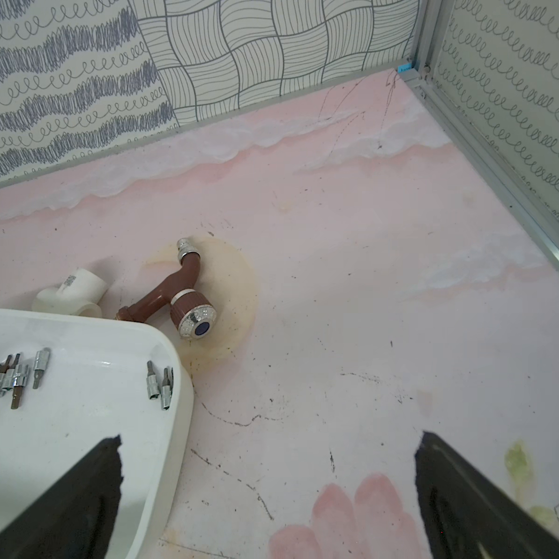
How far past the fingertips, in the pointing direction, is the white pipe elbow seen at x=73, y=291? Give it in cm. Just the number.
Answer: 20.8
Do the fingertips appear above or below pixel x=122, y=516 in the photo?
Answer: above
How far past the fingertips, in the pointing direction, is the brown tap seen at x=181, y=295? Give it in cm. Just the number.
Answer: 19.3
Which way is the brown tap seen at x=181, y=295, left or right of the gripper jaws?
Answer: left
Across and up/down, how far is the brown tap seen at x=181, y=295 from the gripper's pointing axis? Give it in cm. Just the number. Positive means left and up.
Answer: [+8.1, -6.2]
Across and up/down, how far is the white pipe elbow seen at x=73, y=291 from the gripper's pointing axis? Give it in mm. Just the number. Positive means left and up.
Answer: [+193, -67]
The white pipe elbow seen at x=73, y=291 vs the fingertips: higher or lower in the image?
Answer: higher
